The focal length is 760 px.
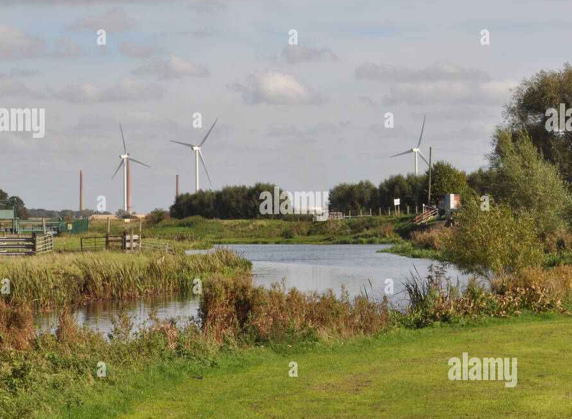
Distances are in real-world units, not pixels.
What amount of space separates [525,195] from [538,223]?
2.28m

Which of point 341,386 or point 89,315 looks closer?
point 341,386

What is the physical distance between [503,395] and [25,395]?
919 centimetres

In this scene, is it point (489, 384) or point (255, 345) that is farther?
point (255, 345)

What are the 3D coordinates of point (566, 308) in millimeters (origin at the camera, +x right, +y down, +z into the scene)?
(10200, 3591, 27275)

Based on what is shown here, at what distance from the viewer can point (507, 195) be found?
5836 centimetres

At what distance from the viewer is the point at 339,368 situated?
17.9 metres

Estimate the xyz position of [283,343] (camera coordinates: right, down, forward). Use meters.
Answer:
(-0.07, 3.77, 21.19)

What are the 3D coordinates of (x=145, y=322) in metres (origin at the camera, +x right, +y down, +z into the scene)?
(-4.10, 3.29, 22.00)

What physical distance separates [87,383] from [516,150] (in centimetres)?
5390

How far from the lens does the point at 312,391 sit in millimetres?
15358

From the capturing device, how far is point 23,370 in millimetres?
15973

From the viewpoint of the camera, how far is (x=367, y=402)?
1428cm

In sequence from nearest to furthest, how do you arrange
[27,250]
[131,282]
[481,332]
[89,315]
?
[481,332] < [89,315] < [131,282] < [27,250]

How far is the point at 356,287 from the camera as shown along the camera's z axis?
4274 centimetres

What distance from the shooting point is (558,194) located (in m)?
57.0

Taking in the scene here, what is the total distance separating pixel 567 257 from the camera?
150 ft

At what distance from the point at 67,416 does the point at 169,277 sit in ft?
106

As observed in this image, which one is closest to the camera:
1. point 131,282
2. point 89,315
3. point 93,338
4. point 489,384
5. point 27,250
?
point 489,384

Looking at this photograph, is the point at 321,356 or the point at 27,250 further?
the point at 27,250

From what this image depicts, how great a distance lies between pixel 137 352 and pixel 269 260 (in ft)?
176

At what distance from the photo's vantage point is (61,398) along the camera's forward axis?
14514mm

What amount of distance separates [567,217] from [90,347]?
1800 inches
